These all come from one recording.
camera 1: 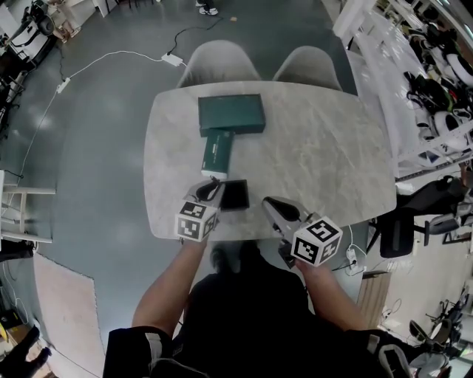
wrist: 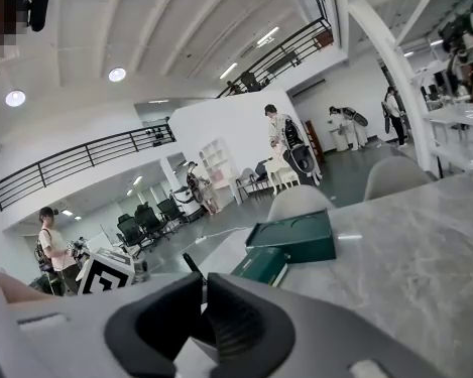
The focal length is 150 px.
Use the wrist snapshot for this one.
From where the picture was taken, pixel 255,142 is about 12.7 feet away.
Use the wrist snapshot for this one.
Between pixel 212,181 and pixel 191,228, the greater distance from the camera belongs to pixel 212,181.
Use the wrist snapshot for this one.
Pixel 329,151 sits 16.7 feet from the camera.
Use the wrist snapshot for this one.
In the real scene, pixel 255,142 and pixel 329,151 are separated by 10.0 feet, point to point.
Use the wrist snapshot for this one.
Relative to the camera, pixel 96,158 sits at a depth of 11.0 feet.
